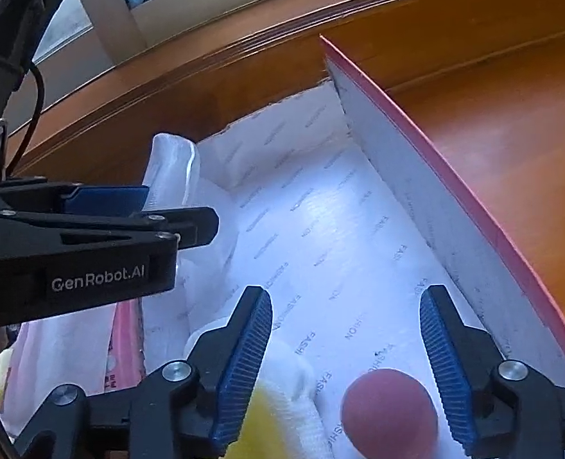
measured depth of pixel (346, 20) - 11 inches
pixel (376, 150) → pixel (346, 20) length - 5 inches
further back: pixel (80, 85) or pixel (109, 85) - pixel (80, 85)
straight-line distance pixel (86, 343) to pixel (109, 85) - 10 inches
pixel (86, 343) observed depth - 7 inches
lens-to-pixel (391, 65) distance - 12 inches
pixel (376, 150) distance from viewpoint - 10 inches
